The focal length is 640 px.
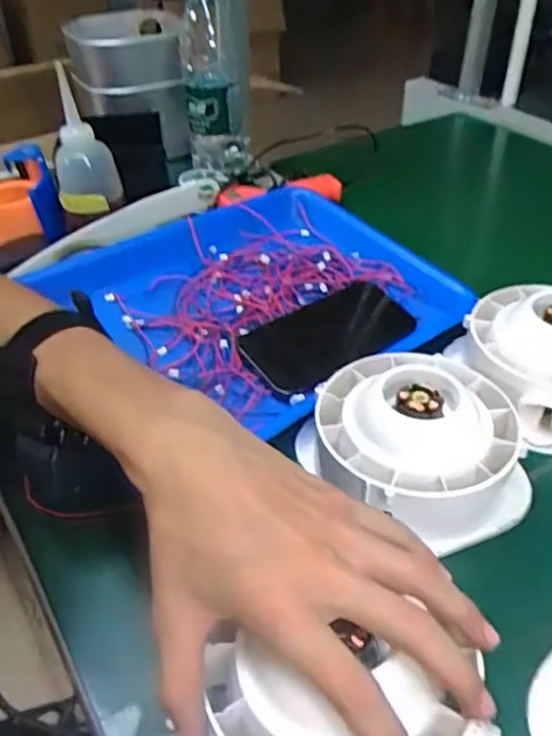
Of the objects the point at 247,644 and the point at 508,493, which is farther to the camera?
the point at 508,493

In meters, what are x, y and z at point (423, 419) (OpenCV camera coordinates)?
(0.089, 0.031, 0.386)

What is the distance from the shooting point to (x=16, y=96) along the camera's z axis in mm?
1083

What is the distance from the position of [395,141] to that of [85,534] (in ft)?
2.74

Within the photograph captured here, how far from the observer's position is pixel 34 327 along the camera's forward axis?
14.19 inches

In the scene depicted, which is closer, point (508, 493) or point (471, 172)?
point (508, 493)

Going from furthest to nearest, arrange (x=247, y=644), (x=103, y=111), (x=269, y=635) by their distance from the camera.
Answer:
(x=103, y=111), (x=247, y=644), (x=269, y=635)

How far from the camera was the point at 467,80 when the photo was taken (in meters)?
1.02

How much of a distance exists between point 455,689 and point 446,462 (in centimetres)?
14.1

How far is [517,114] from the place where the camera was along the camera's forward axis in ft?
3.19

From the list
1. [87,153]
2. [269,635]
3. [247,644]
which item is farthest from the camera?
[87,153]

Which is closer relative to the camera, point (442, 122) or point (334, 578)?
point (334, 578)

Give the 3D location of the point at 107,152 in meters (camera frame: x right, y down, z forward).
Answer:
(-0.166, -0.213, 0.638)

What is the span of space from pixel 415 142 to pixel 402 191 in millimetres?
82

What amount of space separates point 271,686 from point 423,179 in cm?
93.7

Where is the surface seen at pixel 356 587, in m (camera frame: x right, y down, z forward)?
(0.033, 0.090, 0.261)

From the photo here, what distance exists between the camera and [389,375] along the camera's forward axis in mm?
413

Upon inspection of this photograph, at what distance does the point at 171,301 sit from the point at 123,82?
0.38 meters

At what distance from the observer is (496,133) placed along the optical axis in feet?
3.27

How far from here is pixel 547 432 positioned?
0.45m

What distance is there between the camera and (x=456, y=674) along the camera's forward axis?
25.6 cm

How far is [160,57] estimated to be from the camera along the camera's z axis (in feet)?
2.40
